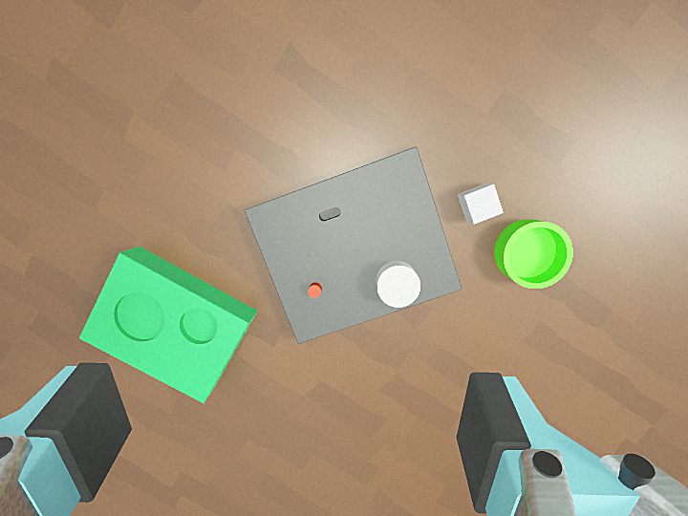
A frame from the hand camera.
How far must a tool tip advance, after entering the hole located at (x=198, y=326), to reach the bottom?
0.005 m.
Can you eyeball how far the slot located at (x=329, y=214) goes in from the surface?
0.009 m.
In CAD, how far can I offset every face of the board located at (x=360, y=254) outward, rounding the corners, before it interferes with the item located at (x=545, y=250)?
0.026 m.
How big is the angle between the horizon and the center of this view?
79°.
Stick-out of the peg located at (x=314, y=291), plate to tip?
0.007 m.
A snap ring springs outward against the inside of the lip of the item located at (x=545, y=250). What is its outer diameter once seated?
0.033 m.
